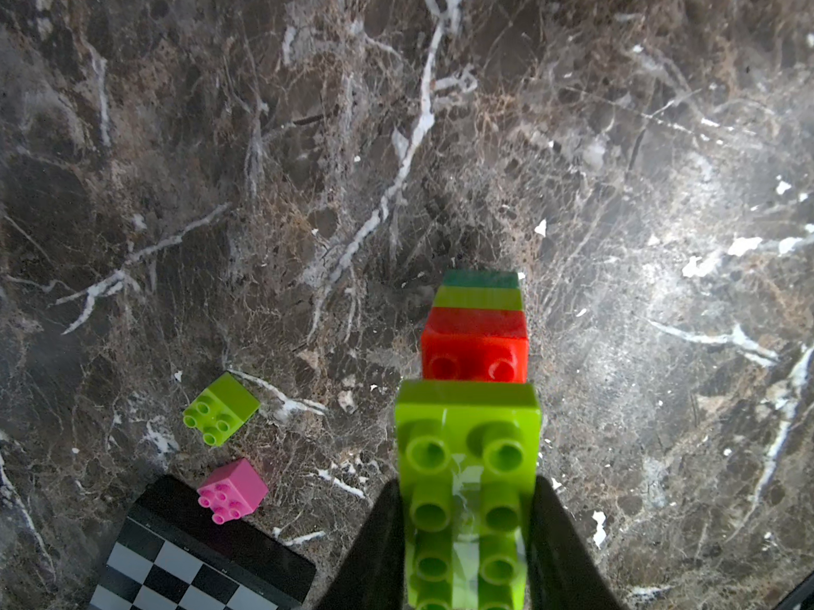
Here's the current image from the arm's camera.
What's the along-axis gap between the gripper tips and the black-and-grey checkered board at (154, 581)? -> 9.1 cm
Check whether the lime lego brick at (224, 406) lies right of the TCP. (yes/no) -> no
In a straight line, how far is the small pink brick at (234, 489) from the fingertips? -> 23.5 cm
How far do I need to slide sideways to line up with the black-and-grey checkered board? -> 24.1 cm left
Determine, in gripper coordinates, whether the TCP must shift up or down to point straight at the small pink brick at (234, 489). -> down
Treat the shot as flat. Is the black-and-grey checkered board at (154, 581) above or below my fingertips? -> below
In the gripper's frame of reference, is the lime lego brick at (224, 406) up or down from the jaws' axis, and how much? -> 7.4 cm down
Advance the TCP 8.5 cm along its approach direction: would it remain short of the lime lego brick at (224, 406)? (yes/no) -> yes
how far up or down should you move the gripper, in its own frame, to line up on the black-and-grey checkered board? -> 23.0 cm down
